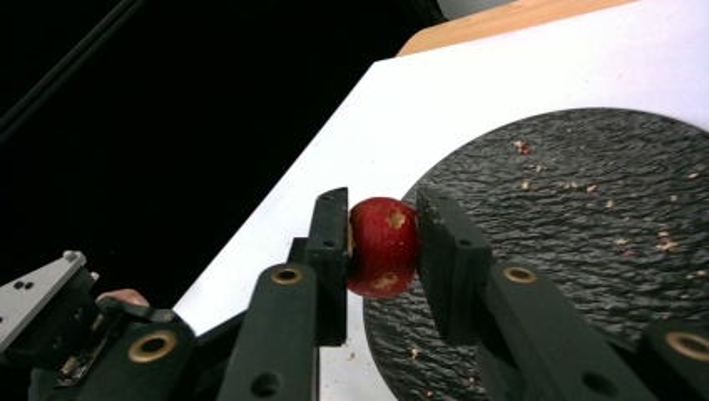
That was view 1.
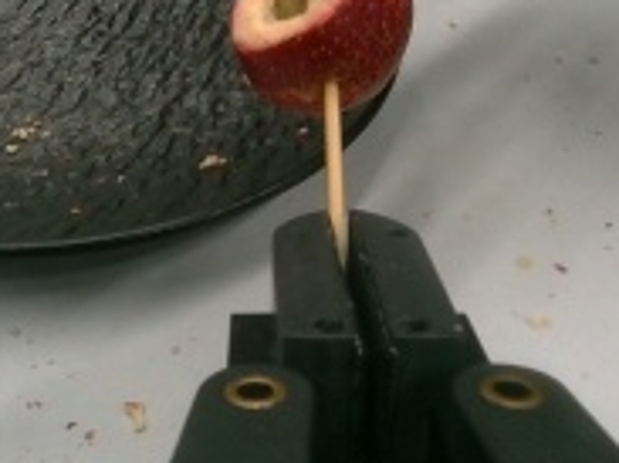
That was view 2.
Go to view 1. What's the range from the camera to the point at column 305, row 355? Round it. 2 in, roughly.
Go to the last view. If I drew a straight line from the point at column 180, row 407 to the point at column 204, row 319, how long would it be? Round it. roughly 1 in
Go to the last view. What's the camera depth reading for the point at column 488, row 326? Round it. I'd estimate 7 in.
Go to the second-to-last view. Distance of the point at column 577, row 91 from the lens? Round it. Roughly 11 in from the viewpoint.
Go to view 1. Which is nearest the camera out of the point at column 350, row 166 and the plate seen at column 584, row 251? That's the plate seen at column 584, row 251.
